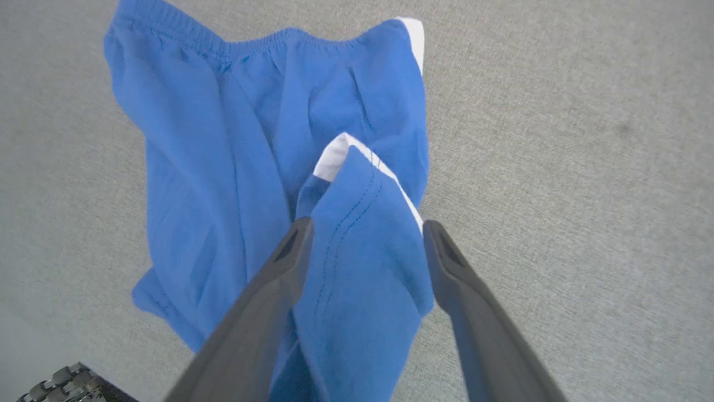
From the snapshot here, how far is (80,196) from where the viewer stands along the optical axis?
19.5cm

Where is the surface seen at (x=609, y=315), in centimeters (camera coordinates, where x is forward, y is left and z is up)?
(16.3, -15.2, -6.9)

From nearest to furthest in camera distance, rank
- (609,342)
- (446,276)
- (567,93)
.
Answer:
(446,276) → (609,342) → (567,93)

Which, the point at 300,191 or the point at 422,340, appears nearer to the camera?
the point at 300,191

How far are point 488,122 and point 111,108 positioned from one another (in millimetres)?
268

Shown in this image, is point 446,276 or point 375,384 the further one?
point 375,384

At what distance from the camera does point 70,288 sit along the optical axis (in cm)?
19.8

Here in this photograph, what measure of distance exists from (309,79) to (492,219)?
138 millimetres

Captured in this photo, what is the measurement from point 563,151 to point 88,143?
33.2cm

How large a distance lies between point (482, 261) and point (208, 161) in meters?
0.164

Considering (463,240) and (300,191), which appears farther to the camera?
(463,240)

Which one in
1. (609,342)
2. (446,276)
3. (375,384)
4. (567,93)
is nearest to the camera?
(446,276)

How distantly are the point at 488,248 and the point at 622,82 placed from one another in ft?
0.489

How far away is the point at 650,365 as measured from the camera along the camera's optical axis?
159 mm

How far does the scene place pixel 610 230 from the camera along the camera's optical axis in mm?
169

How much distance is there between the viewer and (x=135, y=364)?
7.63 inches

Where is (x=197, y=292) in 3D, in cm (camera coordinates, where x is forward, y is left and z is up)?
(13.2, 7.9, -4.5)

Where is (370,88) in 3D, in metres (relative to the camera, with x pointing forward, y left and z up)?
(0.142, -0.006, 0.058)

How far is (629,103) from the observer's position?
0.180 m

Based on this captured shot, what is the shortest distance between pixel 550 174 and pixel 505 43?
0.095 m

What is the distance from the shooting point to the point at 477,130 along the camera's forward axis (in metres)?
0.180

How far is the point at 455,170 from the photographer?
17.7 centimetres

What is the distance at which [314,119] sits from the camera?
14.8cm
